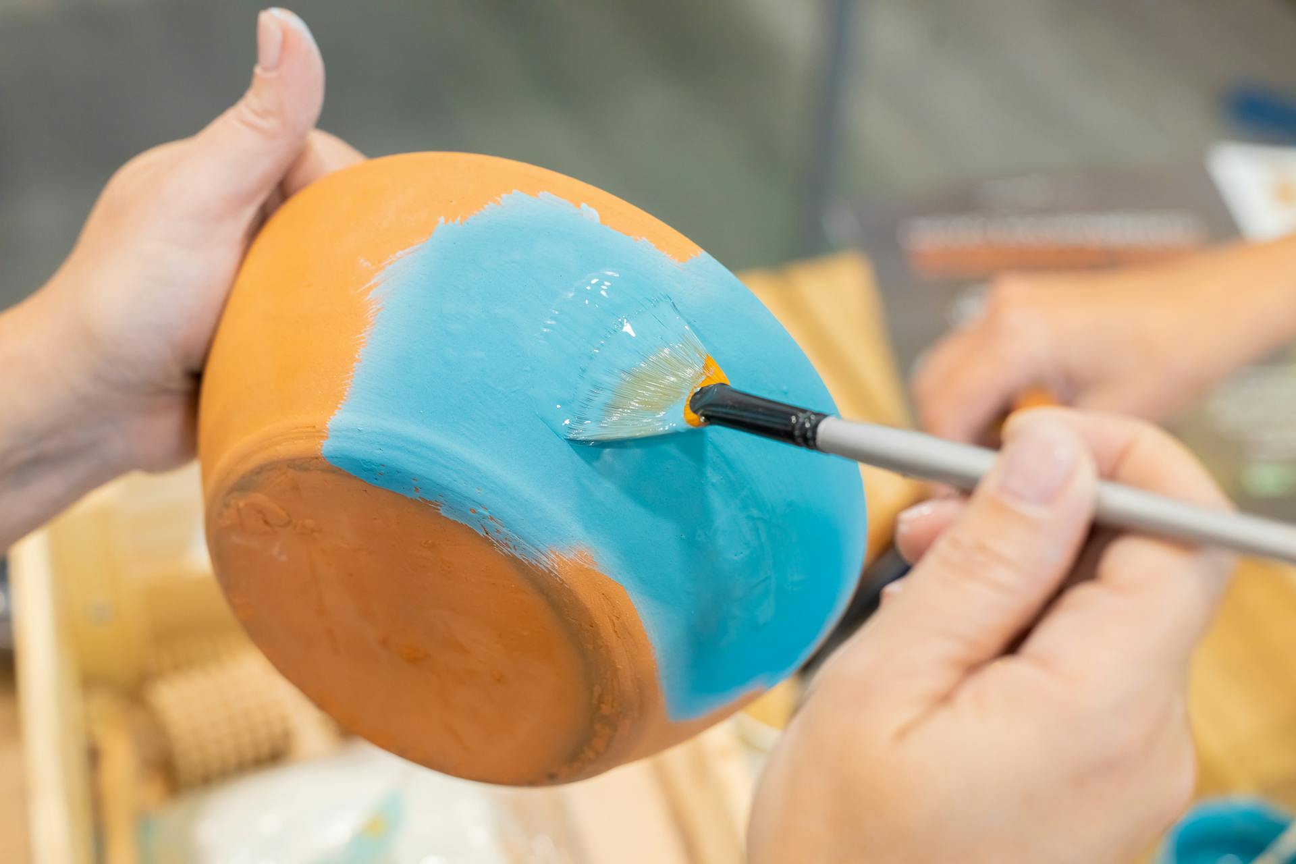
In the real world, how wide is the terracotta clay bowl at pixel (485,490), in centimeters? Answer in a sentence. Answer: The physical width of the terracotta clay bowl at pixel (485,490) comes out to 15.6 centimeters.
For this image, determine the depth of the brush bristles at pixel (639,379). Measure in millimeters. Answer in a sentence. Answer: The brush bristles at pixel (639,379) lies at roughly 354 millimeters from the camera.
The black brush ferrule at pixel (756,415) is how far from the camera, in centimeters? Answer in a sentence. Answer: Looking through the camera, the black brush ferrule at pixel (756,415) is about 35.3 centimeters away.
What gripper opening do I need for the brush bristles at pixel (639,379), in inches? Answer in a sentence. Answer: In reality, the brush bristles at pixel (639,379) is 1.4 inches wide.
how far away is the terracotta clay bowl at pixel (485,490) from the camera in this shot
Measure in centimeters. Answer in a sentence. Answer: The terracotta clay bowl at pixel (485,490) appears at a camera distance of 35.2 centimeters.
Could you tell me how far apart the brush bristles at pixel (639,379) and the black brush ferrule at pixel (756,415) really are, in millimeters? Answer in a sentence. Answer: The actual distance between the brush bristles at pixel (639,379) and the black brush ferrule at pixel (756,415) is close to 27 millimeters.
